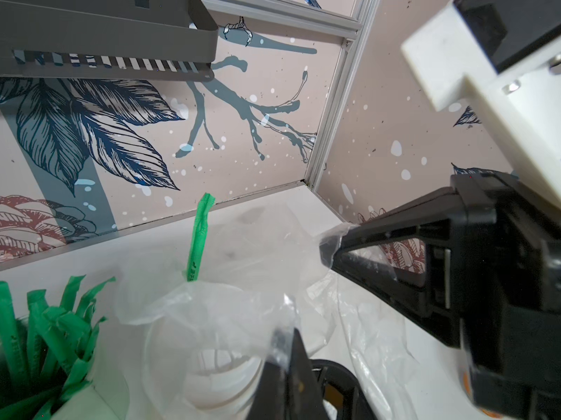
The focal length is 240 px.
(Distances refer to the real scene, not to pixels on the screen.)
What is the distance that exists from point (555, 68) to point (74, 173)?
0.587m

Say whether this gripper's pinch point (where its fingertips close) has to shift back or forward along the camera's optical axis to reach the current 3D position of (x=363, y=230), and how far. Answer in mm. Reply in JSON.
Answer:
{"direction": "forward", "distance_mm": 35}

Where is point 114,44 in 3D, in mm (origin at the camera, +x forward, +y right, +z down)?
(239, -168, -157)

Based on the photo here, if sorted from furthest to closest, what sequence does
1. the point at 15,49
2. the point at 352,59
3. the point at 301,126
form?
the point at 301,126 → the point at 352,59 → the point at 15,49

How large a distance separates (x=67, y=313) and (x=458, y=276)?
0.272 m

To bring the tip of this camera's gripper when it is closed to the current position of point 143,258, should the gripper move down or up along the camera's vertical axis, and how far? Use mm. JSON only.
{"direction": "down", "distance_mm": 41}

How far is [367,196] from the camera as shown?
0.657m

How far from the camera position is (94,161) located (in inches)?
17.48

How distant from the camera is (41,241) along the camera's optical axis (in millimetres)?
464

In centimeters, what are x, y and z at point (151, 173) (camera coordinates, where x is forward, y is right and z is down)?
(51.8, -28.0, -7.5)

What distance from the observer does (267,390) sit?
6.6 cm

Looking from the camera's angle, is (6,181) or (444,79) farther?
(6,181)

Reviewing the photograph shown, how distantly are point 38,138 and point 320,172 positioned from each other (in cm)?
66.6

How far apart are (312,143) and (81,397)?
69.7 centimetres

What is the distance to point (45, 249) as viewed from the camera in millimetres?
475

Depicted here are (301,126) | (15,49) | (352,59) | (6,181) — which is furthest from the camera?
(301,126)

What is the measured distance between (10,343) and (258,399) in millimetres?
303

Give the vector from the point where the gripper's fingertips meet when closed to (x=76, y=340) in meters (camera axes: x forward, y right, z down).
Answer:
(0.107, -0.172, 0.054)

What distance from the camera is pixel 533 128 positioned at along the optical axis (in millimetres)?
77

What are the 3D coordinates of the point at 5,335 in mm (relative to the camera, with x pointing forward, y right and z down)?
(224, -254, 109)

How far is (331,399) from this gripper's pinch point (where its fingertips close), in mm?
175

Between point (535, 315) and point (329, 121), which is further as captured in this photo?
point (329, 121)

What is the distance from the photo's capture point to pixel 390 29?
50.1 centimetres

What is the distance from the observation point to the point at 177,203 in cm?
59.5

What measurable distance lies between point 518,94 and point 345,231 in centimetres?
9.2

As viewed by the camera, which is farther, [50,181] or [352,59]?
[352,59]

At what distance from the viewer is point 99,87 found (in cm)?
39.0
